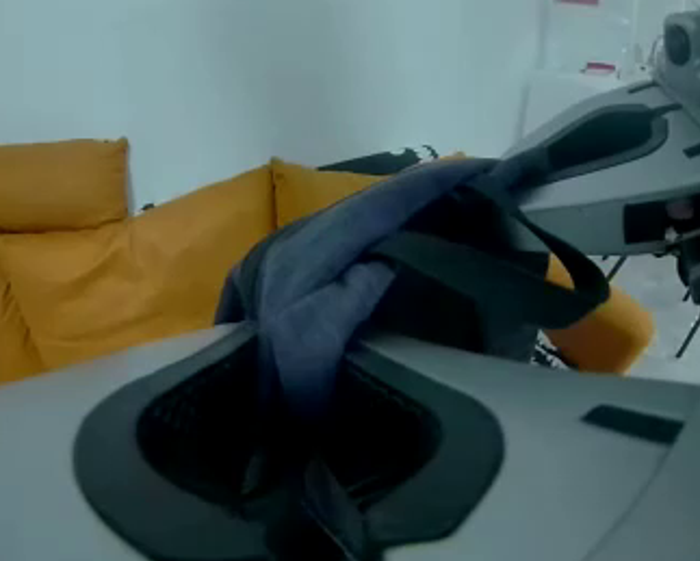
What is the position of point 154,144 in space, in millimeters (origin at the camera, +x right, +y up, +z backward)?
(-371, 247, -510)

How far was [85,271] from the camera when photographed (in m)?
0.419

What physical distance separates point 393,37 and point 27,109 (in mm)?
790

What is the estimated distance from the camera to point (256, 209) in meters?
0.545

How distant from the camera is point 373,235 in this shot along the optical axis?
11.1 cm

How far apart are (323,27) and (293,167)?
0.318m

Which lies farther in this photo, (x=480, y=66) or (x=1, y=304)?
(x=480, y=66)

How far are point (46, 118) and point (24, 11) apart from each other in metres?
0.198

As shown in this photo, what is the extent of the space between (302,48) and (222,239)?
1.372 ft

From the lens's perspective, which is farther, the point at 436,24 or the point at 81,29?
the point at 436,24

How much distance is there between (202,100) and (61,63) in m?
0.276

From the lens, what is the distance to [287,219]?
550mm

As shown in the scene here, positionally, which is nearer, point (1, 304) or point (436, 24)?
point (1, 304)

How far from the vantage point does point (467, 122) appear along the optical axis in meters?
0.888

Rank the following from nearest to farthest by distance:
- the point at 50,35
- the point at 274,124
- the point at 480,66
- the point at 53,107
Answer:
the point at 50,35, the point at 53,107, the point at 274,124, the point at 480,66

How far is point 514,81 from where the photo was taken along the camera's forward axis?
0.896m

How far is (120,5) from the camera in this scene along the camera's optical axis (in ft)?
1.048

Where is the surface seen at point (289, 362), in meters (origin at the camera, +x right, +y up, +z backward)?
(-0.019, -0.027, -0.107)

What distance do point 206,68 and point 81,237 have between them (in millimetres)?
389

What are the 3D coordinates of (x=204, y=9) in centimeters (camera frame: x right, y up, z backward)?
(-24.2, 46.8, -39.8)

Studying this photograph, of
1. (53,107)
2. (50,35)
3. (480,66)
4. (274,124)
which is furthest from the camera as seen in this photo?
(480,66)

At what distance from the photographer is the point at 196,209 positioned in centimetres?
50.2

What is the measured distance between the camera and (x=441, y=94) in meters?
0.782
